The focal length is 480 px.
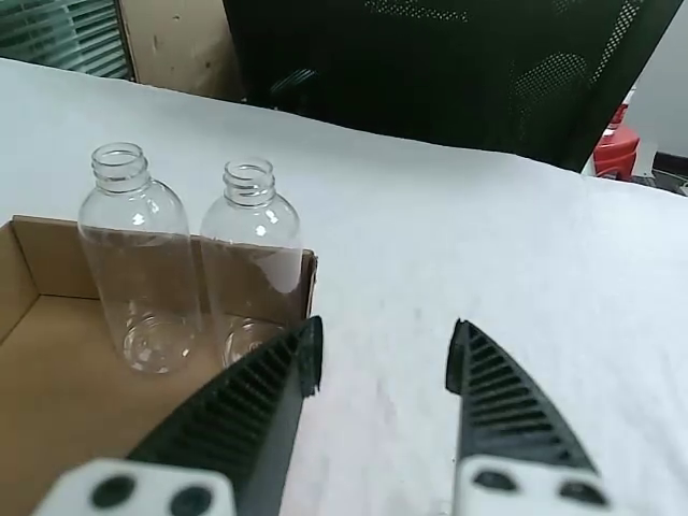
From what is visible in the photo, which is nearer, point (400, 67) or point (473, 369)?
point (473, 369)

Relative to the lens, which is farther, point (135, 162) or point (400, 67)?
point (400, 67)

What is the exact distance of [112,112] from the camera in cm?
44.1

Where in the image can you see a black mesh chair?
[559,74]

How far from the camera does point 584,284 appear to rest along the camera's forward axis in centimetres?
31.7

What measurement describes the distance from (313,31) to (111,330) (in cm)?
42.8

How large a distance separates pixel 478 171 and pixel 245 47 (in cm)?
35.5

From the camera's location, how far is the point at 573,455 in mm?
81

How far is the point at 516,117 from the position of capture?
0.534 meters

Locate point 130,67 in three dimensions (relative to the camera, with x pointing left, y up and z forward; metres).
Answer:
(0.487, 0.415, 1.056)

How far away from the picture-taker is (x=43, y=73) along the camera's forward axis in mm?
491

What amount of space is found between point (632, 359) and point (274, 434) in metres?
0.249

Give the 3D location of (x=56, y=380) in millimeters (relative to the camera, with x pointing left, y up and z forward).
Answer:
(142, -58, 230)

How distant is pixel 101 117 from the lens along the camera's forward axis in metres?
0.432

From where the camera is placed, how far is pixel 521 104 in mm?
521

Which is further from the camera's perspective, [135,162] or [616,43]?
[616,43]

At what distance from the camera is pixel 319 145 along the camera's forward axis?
1.394 ft

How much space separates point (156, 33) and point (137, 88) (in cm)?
72.6

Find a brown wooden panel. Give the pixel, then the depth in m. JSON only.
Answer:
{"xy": [177, 44], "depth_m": 1.167}
